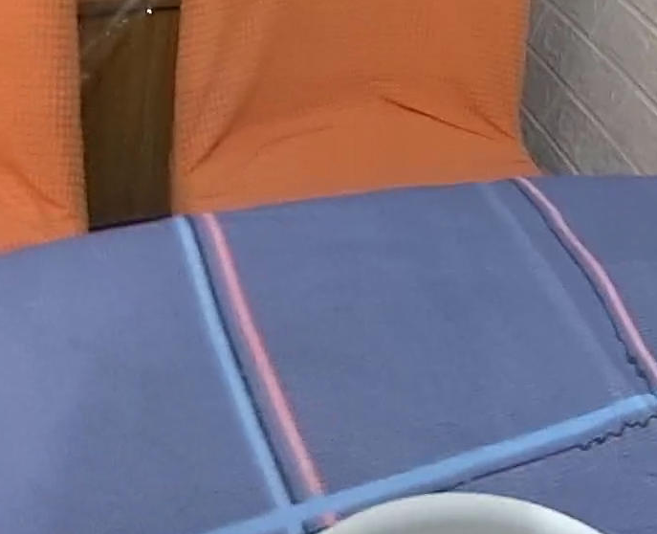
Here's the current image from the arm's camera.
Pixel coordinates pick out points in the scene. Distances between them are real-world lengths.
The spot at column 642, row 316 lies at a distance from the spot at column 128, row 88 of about 71 cm.
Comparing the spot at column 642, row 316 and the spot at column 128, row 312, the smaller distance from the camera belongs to the spot at column 128, row 312.
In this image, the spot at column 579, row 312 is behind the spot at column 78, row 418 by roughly 7 cm.
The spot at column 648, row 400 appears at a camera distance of 24 cm.
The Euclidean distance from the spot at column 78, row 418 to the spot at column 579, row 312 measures 18 cm.
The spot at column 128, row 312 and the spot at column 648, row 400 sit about 18 cm from each other.
